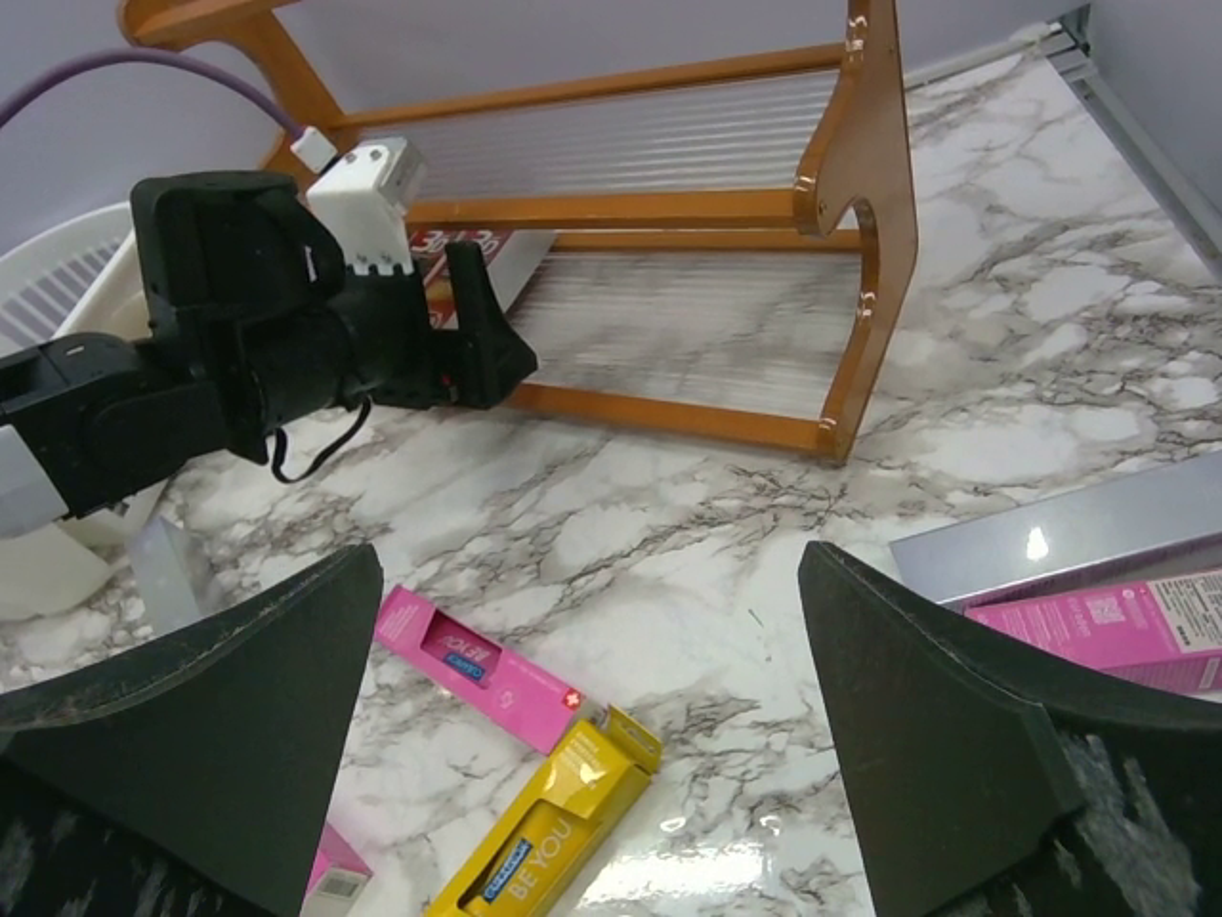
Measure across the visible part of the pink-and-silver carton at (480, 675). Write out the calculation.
Actual span ≈ 3.9 cm
Opposite edges: (465, 699), (500, 645)
Span in the image = √((500 - 465)² + (699 - 645)²) = 64 px
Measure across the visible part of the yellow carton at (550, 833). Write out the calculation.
Actual span ≈ 4.4 cm
Opposite edges: (513, 804), (585, 861)
Span in the image = √((585 - 513)² + (861 - 804)²) = 92 px
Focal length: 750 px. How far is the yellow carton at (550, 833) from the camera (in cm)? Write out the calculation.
Depth = focal length × actual span / span in the image = 750 × 4.4 / 92 = 35.9 cm
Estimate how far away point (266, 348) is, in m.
0.367
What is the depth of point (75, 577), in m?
0.631
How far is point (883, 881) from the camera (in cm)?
10.5
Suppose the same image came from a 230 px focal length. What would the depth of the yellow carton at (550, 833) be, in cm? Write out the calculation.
Depth = focal length × actual span / span in the image = 230 × 4.4 / 92 = 11.0 cm
